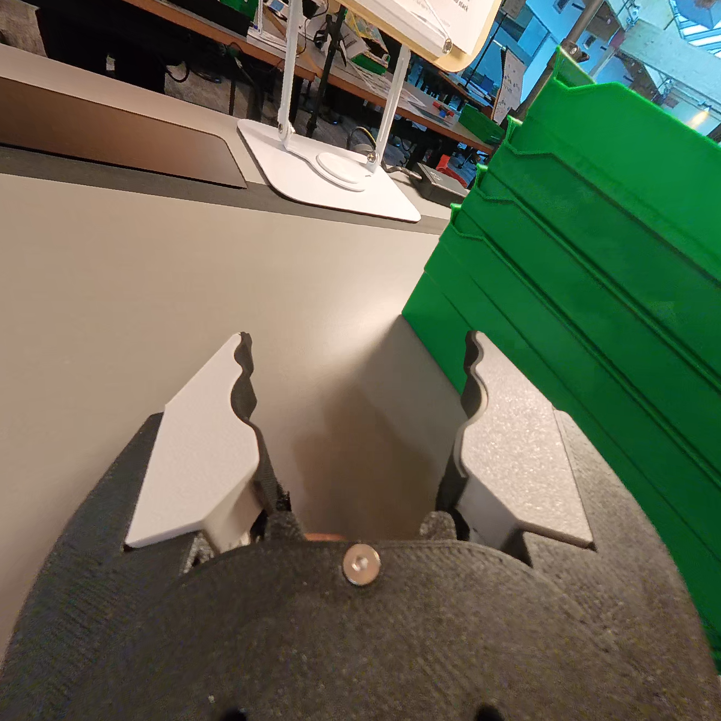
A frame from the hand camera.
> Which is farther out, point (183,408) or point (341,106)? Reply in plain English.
I'd go with point (341,106).
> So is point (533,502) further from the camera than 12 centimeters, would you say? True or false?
false
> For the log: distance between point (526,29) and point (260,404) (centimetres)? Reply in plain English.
About 732.7 centimeters apart.
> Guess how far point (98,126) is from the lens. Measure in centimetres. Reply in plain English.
The depth is 25.3 centimeters.
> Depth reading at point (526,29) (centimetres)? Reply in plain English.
That's 467.7 centimeters.
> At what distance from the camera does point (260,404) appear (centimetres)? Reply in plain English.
Roughly 17.3 centimeters.
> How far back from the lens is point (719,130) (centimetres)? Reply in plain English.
106.2 centimeters from the camera.
